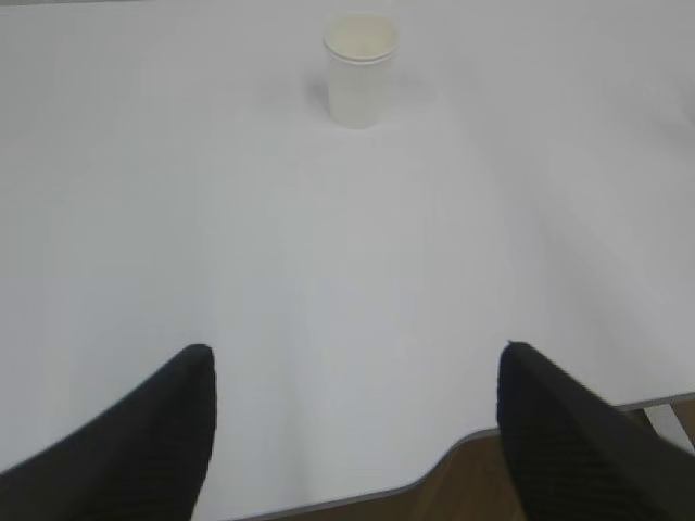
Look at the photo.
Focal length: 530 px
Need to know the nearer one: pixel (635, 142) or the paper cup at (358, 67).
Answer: It looks like the paper cup at (358, 67) is nearer.
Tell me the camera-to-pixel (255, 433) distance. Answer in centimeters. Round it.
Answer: Roughly 35 centimeters.
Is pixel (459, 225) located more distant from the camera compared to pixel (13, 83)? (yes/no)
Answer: No
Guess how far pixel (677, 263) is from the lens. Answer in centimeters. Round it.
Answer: The depth is 46 centimeters.
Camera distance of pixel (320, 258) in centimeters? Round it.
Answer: Approximately 44 centimeters.
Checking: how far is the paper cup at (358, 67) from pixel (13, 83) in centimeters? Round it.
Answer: Looks like 36 centimeters.
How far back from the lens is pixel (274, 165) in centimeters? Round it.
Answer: Its depth is about 50 centimeters.
